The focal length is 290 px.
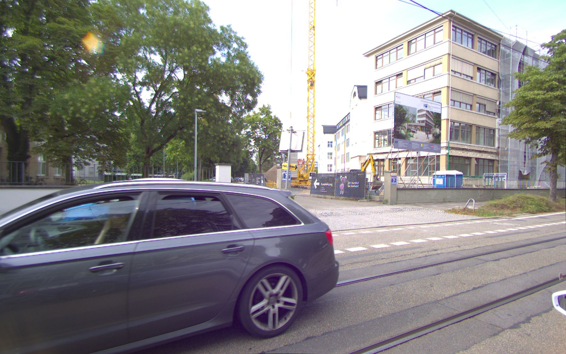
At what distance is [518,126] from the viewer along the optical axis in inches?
818

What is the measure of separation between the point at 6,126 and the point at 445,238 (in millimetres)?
23060

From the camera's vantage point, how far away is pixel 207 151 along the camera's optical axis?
26154mm

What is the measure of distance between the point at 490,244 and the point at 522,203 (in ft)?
43.1

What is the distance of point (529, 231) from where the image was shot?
28.7 ft

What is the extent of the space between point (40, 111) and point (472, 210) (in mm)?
24639

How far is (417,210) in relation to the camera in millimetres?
14353

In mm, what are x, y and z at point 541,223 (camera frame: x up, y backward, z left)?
(-1571, -10656, -9392)

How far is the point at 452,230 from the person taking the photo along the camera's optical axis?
8.78 m

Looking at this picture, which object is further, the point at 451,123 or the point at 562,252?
the point at 451,123

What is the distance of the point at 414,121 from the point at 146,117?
17.1 m

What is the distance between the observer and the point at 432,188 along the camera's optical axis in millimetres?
19859

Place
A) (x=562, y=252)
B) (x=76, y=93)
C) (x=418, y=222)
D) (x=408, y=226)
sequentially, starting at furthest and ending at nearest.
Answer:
(x=76, y=93) → (x=418, y=222) → (x=408, y=226) → (x=562, y=252)

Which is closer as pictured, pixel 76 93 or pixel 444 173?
pixel 76 93

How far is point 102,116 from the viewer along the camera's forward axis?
15.3 m

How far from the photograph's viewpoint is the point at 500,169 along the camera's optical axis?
4037cm

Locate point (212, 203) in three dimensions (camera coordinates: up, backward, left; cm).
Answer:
(-24, -288, 72)

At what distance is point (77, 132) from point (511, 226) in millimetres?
21255

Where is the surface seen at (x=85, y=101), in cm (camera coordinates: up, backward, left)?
(374, -1452, 1001)

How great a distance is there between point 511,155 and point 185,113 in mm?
48409

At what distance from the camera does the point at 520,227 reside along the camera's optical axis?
9.63 meters

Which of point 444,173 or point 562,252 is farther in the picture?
point 444,173

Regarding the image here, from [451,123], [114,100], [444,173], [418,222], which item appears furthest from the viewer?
[451,123]
